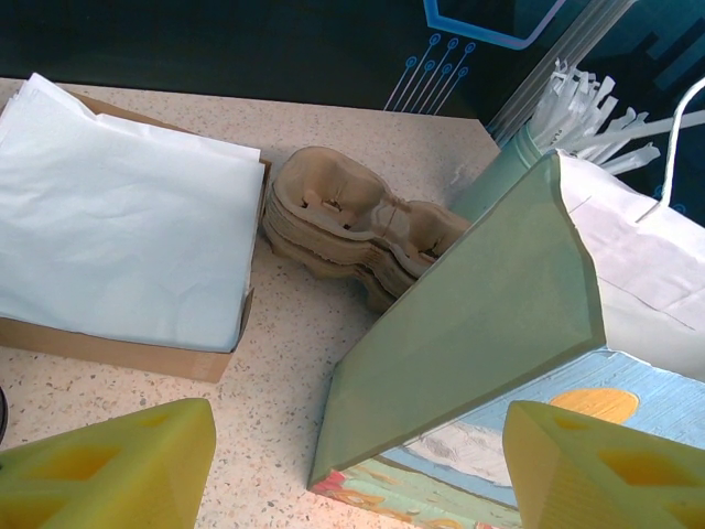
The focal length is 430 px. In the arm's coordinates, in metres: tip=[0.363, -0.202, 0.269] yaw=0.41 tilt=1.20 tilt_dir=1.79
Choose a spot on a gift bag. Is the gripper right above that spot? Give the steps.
Gift bag: pixel (500, 325)
Where the gripper would land: below the image
Error right in the image ≈ 0.078 m
Error up in the image ≈ 0.060 m
Image right, in the arm's axes = (cos(yaw), sin(yaw)) = (cos(0.41), sin(0.41)) = (0.917, 0.399)
Image up, in the arm's axes = (-sin(yaw), cos(yaw)) = (-0.399, 0.917)
Move = error right × image right + error up × image up = 0.078 × (0.917, 0.399) + 0.060 × (-0.399, 0.917) = (0.048, 0.086) m
New position = tip + move = (0.363, -0.202) + (0.048, 0.086) = (0.411, -0.116) m
Length of the move = √(0.048² + 0.086²) = 0.098 m
Lined up (within 0.02 m)? 0.098 ≥ 0.02, so no
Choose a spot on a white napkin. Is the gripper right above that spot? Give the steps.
White napkin: pixel (128, 223)
Where the gripper would land: below the image
Error right in the image ≈ -0.102 m
Error up in the image ≈ 0.202 m
Image right, in the arm's axes = (cos(yaw), sin(yaw)) = (cos(0.41), sin(0.41)) = (0.917, 0.399)
Image up, in the arm's axes = (-sin(yaw), cos(yaw)) = (-0.399, 0.917)
Move = error right × image right + error up × image up = -0.102 × (0.917, 0.399) + 0.202 × (-0.399, 0.917) = (-0.174, 0.145) m
New position = tip + move = (0.363, -0.202) + (-0.174, 0.145) = (0.189, -0.057) m
Length of the move = √((-0.174)² + 0.145²) = 0.226 m
Lined up (within 0.02 m)? 0.226 ≥ 0.02, so no
